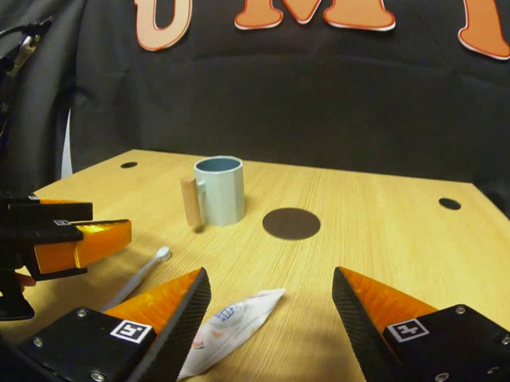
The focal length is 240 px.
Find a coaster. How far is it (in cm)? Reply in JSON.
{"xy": [291, 223], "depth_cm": 36.5}
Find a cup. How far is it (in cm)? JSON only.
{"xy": [220, 190], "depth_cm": 34.0}
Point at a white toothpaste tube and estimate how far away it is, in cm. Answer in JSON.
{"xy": [229, 332], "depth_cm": 16.9}
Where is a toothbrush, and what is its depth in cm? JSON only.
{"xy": [136, 277], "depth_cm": 23.3}
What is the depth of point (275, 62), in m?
0.497
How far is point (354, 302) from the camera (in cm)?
9.7
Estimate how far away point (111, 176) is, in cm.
54.9
